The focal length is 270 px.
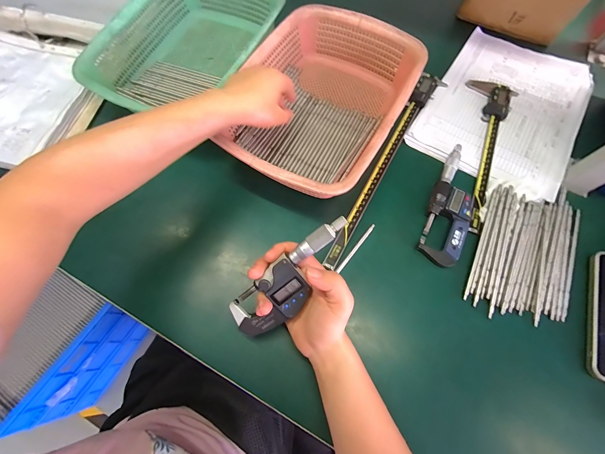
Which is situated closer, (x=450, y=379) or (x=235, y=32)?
(x=450, y=379)

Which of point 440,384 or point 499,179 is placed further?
point 499,179

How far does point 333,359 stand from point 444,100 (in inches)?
17.30

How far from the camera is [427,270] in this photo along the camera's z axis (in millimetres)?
357

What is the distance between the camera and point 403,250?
0.368m

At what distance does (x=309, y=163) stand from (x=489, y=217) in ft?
0.836

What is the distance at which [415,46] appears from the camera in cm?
38.8

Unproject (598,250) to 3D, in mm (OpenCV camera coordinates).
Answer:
(378, 30, 351)

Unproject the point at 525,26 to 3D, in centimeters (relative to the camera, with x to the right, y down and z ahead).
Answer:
(39.2, -35.3, 48.3)

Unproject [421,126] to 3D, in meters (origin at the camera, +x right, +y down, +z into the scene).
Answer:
(0.190, -0.161, 0.438)

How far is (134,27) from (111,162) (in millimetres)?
352

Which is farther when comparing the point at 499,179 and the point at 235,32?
the point at 235,32

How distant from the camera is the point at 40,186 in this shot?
0.678 ft

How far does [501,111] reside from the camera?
43.0 cm

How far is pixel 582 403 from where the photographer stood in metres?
0.312

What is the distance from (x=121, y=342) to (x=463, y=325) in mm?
947

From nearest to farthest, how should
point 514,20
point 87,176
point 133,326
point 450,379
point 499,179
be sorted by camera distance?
point 87,176
point 450,379
point 499,179
point 514,20
point 133,326

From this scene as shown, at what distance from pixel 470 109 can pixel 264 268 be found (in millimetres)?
424

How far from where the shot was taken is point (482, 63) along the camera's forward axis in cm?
48.2

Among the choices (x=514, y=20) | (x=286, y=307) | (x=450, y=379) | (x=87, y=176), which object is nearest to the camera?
(x=87, y=176)

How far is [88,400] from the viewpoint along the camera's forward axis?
0.821 m

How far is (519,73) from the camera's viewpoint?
472 mm

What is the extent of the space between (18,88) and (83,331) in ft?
1.831
